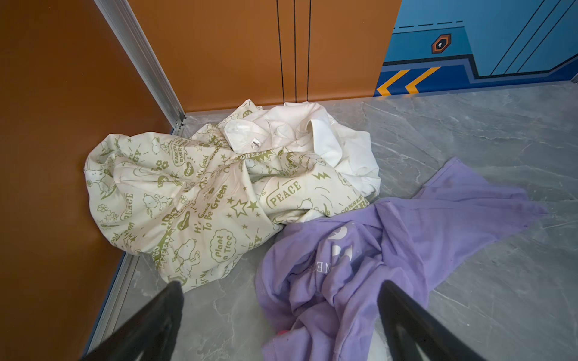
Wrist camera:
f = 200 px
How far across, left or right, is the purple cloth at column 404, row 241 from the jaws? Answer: About 185 mm right.
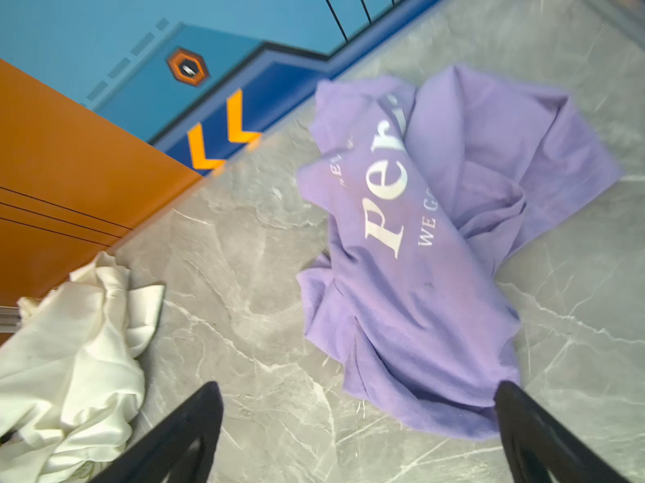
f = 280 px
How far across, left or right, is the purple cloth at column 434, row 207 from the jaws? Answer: About 51 mm right.
